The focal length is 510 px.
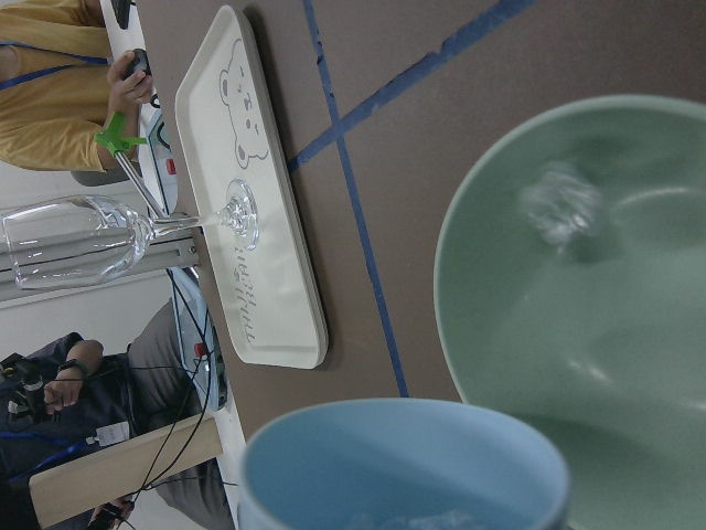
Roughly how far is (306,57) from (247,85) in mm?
101

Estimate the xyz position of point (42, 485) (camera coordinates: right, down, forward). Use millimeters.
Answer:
(-651, 455, 1068)

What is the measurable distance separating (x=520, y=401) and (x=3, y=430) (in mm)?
1482

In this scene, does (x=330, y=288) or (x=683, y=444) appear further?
(x=330, y=288)

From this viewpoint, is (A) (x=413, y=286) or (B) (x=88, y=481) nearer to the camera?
(A) (x=413, y=286)

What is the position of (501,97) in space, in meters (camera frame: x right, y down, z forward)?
(0.065, -0.075, 0.227)

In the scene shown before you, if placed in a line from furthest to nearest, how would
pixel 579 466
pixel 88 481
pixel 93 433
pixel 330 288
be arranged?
pixel 93 433
pixel 88 481
pixel 330 288
pixel 579 466

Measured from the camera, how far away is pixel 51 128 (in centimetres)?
132.4

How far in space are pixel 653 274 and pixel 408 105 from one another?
153 millimetres

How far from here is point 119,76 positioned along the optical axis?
3.591 feet

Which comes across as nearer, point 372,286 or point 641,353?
point 641,353

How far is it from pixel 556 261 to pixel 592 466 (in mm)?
76

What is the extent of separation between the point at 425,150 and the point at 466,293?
0.334ft

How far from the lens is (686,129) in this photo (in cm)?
13.6

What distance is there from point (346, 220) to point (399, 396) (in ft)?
0.412

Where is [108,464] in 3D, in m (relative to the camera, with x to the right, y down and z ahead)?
(-0.541, 0.433, 1.130)

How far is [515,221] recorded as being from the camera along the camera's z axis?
0.196m

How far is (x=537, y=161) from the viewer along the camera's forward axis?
0.566 feet

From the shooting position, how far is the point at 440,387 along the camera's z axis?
0.307m

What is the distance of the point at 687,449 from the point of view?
0.173 metres

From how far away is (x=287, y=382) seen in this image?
51.1cm

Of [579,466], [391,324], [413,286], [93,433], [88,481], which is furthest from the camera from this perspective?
[93,433]

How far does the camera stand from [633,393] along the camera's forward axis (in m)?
0.191
